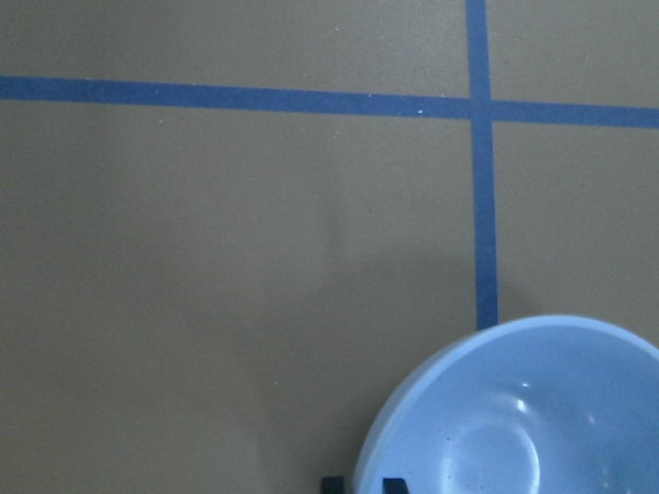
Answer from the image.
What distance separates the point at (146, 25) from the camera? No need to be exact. 20 cm
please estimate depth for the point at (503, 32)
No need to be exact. 22 cm
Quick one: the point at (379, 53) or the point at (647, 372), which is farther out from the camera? the point at (379, 53)
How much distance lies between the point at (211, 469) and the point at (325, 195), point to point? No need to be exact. 12 cm
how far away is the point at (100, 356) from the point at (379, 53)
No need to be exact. 17 cm
